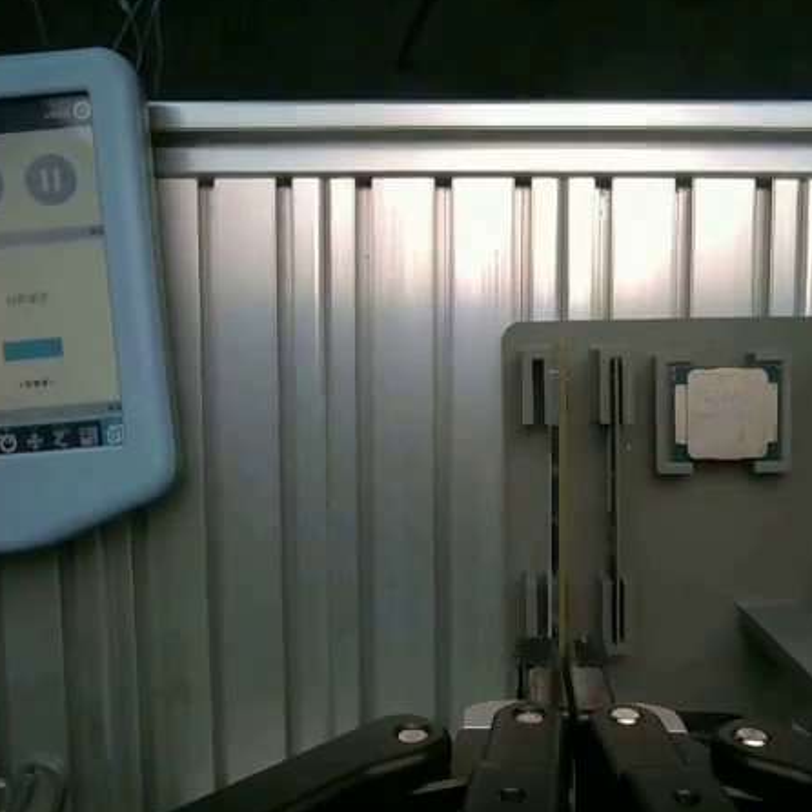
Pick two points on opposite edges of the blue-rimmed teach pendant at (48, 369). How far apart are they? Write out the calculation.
True size ~ 22.6 cm
Edges: (48, 53), (48, 543)
Apparent size = 543 - 53 = 490 px
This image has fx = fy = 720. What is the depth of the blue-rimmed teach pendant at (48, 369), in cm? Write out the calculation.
Depth = focal length * true size / apparent size = 720 * 22.6 / 490 = 33.2 cm
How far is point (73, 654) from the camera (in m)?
0.38
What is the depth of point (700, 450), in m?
0.34
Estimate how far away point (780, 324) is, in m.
0.35
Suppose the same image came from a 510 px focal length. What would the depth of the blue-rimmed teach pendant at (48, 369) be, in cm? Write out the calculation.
Depth = focal length * true size / apparent size = 510 * 22.6 / 490 = 23.5 cm
